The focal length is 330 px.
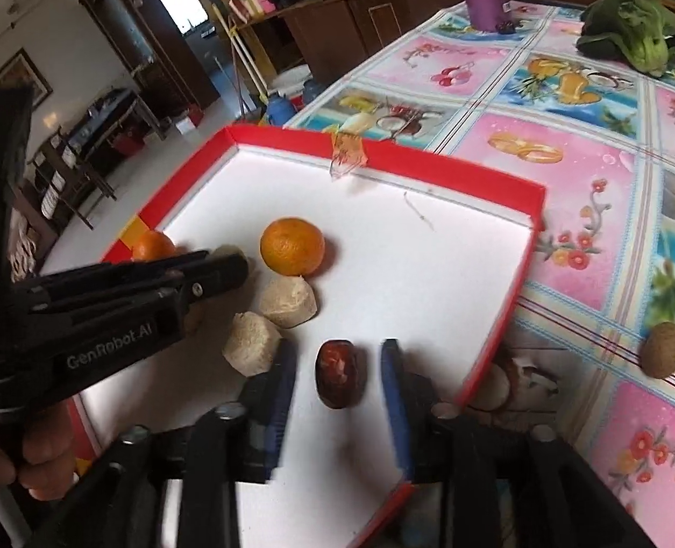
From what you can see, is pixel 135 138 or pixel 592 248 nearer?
pixel 592 248

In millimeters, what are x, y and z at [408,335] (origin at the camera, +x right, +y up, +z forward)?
(30, -27, 138)

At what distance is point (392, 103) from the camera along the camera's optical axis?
25.8cm

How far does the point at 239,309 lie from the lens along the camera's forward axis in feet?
0.570

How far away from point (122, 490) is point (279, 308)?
107 millimetres

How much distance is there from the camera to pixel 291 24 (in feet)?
4.048

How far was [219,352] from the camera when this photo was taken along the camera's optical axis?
16.2 cm

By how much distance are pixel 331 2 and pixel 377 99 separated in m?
1.198

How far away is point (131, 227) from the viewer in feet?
0.743

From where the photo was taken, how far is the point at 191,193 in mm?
256

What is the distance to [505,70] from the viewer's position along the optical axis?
0.237 meters

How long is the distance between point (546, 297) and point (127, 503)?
0.532ft

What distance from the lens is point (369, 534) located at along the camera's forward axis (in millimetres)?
81

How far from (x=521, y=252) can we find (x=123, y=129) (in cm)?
420.6

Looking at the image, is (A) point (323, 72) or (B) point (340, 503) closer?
(B) point (340, 503)

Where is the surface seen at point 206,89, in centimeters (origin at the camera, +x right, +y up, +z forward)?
(-140.5, 195.9, 293.4)

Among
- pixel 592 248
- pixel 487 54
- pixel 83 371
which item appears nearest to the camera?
pixel 83 371

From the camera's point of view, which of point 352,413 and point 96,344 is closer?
point 96,344

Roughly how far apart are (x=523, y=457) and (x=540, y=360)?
0.062 m

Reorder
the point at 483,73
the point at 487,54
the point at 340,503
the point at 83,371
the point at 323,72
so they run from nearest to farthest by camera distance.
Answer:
the point at 83,371, the point at 340,503, the point at 483,73, the point at 487,54, the point at 323,72

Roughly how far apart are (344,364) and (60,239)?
4213 mm

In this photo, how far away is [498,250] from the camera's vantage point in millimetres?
145

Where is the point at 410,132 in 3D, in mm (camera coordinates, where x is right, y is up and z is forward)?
(55, 106, 229)
